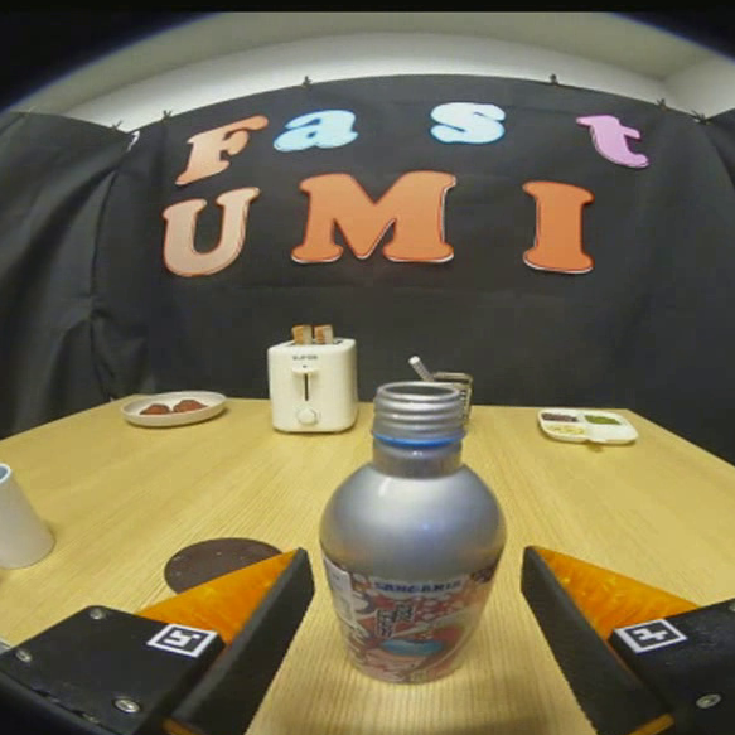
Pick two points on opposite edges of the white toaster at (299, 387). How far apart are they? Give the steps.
Real size ≈ 15.4 cm
Edge pixels: (268, 389), (355, 384)
Size in pixels = √((355 − 268)² + (389 − 384)²) = 87 px
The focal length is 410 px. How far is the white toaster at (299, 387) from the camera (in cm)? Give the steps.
Depth = focal length × real size / size in pixels = 410 × 15.4 / 87 = 72.6 cm
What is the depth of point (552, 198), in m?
0.807
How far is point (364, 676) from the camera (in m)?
0.182
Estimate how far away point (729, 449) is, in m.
0.869
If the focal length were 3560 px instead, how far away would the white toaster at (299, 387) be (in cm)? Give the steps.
Depth = focal length × real size / size in pixels = 3560 × 15.4 / 87 = 630.2 cm
